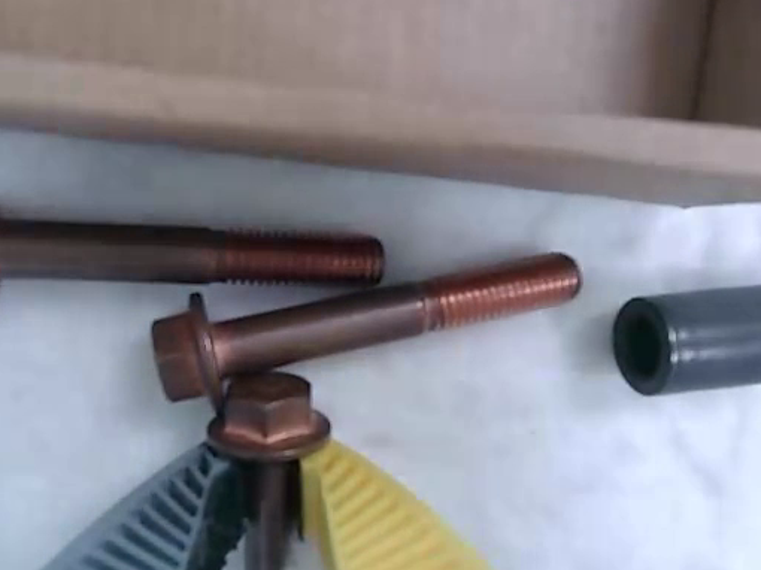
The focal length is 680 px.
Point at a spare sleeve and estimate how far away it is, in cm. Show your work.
Position in the image: (706, 340)
Edge pixels: (690, 291), (701, 390)
Span in the image = √((701 − 690)² + (390 − 291)²) = 100 px
Real span ≈ 1.9 cm
Distance from the camera = focal length × real span ÷ span in the image = 680 × 1.9 ÷ 100 = 12.9 cm
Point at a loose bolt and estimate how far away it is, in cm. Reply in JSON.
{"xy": [118, 252], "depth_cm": 12.2}
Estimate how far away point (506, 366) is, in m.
0.138
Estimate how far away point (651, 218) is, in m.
0.135
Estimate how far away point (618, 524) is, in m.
0.146
